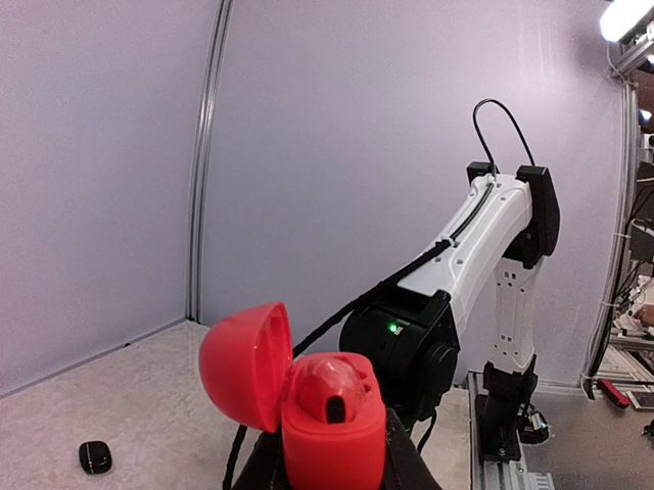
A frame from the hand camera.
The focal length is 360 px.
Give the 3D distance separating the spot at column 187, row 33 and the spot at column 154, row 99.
around 8.1 in

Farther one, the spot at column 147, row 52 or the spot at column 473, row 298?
the spot at column 147, row 52

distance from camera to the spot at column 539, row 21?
around 23.7 in

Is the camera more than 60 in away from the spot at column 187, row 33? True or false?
false

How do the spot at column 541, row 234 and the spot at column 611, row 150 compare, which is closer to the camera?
the spot at column 541, row 234

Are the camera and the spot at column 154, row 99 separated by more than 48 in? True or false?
false

